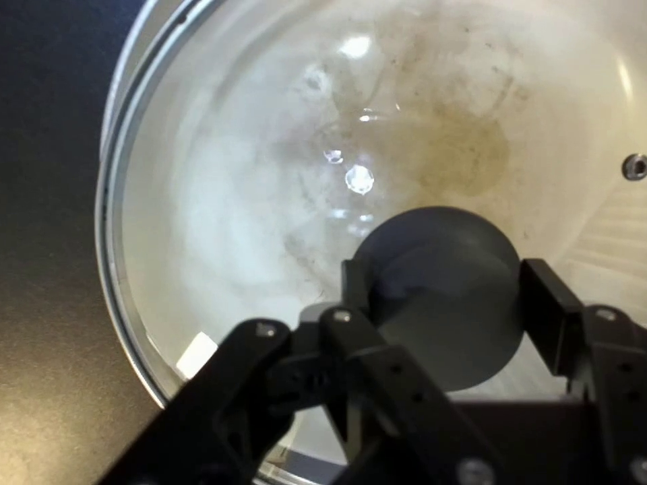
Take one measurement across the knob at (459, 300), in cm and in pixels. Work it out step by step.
Real span ≈ 5.9 cm
Endpoints: (377, 228), (516, 350)
Span in pixels = √((516 − 377)² + (350 − 228)²) = 185 px
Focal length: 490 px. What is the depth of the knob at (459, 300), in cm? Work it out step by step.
Depth = focal length × real span / span in pixels = 490 × 5.9 / 185 = 15.6 cm
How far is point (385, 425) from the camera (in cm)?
8.5
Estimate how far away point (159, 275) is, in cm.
21.0
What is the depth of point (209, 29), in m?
0.178
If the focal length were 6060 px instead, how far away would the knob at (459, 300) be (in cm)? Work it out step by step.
Depth = focal length × real span / span in pixels = 6060 × 5.9 / 185 = 193.3 cm
